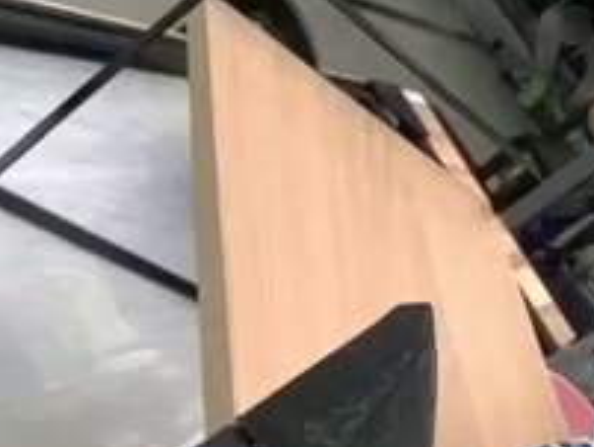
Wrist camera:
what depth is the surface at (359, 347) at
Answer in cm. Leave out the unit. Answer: 9.4
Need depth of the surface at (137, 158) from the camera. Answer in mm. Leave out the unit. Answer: 576
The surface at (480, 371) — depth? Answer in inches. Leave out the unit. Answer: 15.2
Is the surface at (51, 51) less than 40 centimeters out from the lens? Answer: nope
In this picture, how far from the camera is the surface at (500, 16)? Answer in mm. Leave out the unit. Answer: 4389
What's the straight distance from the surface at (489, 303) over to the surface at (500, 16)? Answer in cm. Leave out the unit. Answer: 416.5
